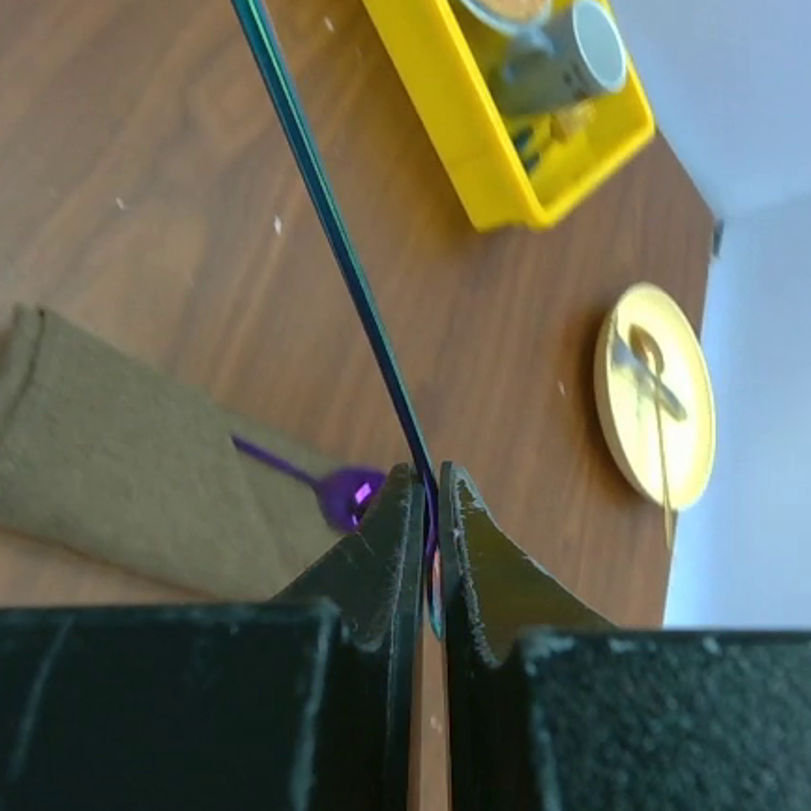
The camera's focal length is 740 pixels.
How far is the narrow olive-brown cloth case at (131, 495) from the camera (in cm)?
31.0
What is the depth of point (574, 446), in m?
0.588
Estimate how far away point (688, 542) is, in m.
0.702
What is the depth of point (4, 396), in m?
0.270
